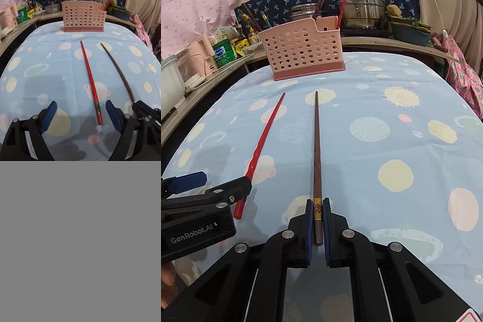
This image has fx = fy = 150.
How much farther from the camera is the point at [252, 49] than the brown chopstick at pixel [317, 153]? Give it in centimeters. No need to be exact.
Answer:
49
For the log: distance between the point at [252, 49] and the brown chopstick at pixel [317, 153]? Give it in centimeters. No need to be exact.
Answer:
91
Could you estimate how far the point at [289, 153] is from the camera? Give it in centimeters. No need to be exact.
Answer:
17
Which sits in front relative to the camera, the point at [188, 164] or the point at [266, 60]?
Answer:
point at [188, 164]
